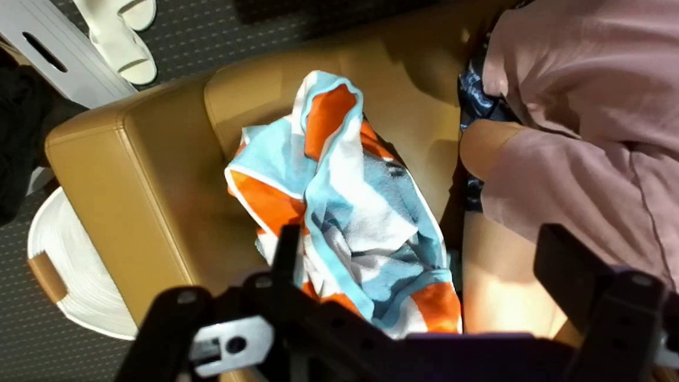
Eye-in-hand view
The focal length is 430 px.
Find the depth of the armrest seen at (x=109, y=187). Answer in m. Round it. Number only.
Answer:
0.49
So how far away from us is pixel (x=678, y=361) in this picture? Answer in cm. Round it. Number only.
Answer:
11
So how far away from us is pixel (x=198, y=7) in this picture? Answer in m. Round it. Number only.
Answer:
1.07
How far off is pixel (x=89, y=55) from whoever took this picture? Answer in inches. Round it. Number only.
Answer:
41
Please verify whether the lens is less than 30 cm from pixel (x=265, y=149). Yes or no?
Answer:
no
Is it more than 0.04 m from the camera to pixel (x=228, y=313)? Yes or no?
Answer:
yes
